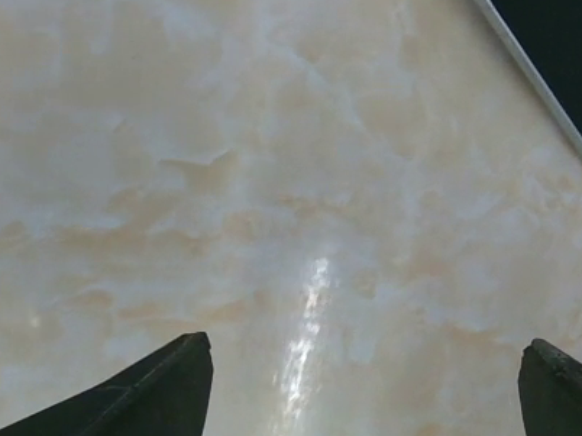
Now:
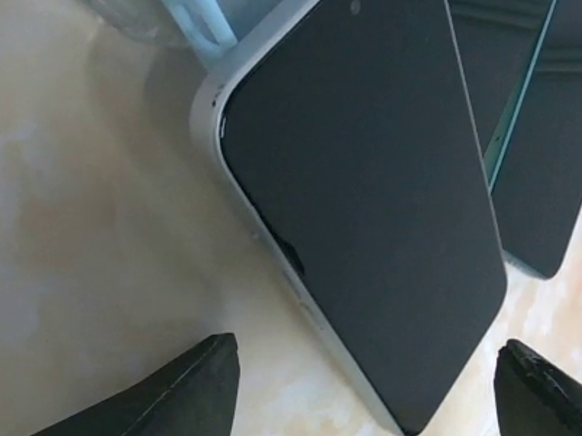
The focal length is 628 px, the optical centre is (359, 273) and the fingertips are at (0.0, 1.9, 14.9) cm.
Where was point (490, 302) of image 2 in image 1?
out of view
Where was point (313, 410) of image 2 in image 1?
[553, 167]
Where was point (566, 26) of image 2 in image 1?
out of view
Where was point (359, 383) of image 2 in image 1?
out of view
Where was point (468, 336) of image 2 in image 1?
out of view
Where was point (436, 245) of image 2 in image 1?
out of view
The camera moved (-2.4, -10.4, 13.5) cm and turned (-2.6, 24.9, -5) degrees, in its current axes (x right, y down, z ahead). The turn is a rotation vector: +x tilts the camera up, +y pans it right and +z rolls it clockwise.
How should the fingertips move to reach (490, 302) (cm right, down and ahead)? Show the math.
In image 1: out of view, so can't triangulate
Depth by eye ≈ 22.3 cm
Right of the camera = (x - centre x) · depth / focal length = (490 - 359) · 22.3 / 628 = 4.7 cm
Down from the camera = (y - centre y) · depth / focal length = (302 - 273) · 22.3 / 628 = 1.0 cm
From the fingertips = (right, down, depth) - fingertips = (4.7, 1.0, 22.3) - (0.0, 1.9, 14.9) = (4.7, -0.9, 7.4) cm
Between the fingers? no
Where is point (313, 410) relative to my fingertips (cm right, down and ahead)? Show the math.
In image 1: (553, 167)
Lens distortion: small
With the camera's turn undone = (553, 167) rotated by (2.6, -24.9, 5) degrees = (284, 147)
Shift in y = 147 - 410 = -263 px
Pixels from centre = 147 - 273 = -126 px
Depth = (focal length · move down - pixels from centre · move ahead) / shift = (628 · (-10.4) - (-126) · 13.5) / (-263) = (-6531.2 - (-1701)) / (-263) = -4830.2 / (-263) = 18.4 cm
Right of the camera = (x - centre x) · depth / focal length = (313 - 359) · 18.4 / 628 = -1.3 cm
Down from the camera = (y - centre y) · depth / focal length = (410 - 273) · 18.4 / 628 = 4.0 cm
From the fingertips = (right, down, depth) - fingertips = (-1.3, 4.0, 18.4) - (0.0, 1.9, 14.9) = (-1.3, 2.1, 3.5) cm
Between the fingers? no
